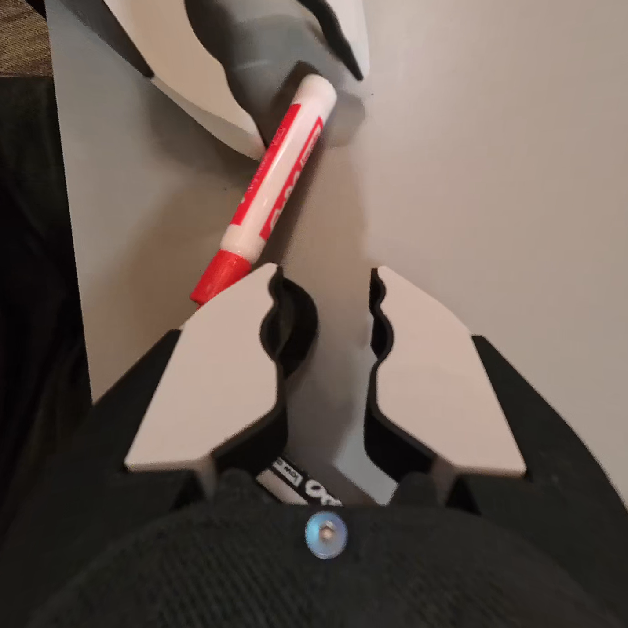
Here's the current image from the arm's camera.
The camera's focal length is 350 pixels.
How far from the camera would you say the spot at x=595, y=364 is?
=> The spot at x=595, y=364 sits about 15.2 centimetres away.
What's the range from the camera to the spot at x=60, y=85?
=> Looks like 19.4 centimetres.
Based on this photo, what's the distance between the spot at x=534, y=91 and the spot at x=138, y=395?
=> Around 20.7 centimetres, point to point.
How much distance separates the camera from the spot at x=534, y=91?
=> Estimated at 15.9 centimetres.
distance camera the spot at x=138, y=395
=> Maybe 7.9 centimetres.
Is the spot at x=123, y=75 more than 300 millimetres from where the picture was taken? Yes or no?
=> No
